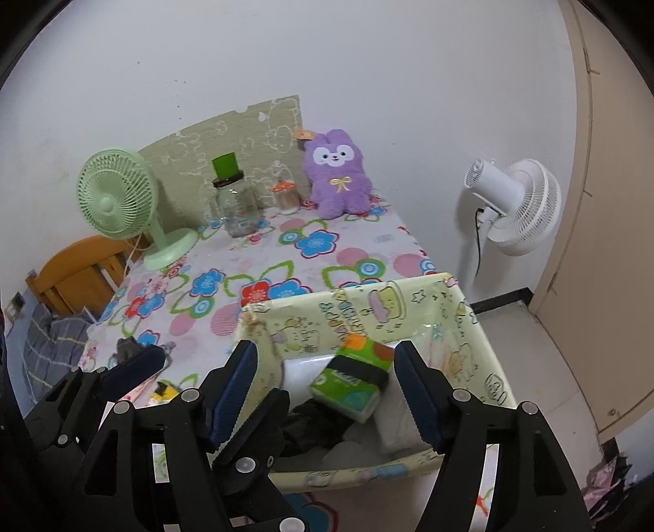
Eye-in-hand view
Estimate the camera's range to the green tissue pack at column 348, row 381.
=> Roughly 193 millimeters.
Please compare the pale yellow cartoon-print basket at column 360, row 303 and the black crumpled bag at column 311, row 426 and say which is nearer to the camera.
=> That would be the black crumpled bag.
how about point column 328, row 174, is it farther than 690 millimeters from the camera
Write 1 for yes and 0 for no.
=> 0
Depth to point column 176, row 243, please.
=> Depth: 549 millimeters.
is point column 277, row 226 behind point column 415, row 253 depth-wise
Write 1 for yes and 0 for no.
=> 1
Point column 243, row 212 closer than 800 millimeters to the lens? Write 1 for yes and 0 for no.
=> 1
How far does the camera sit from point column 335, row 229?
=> About 498 millimeters.
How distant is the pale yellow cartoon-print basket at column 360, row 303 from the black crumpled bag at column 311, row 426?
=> 113 millimeters
